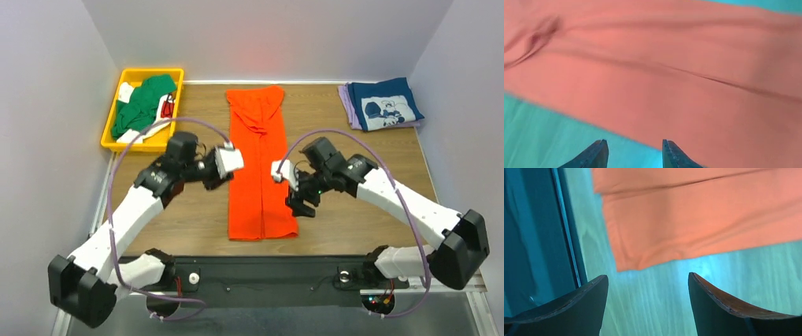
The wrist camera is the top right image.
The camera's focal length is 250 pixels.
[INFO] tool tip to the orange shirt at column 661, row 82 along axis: 16.2 centimeters
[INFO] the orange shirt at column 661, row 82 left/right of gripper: right
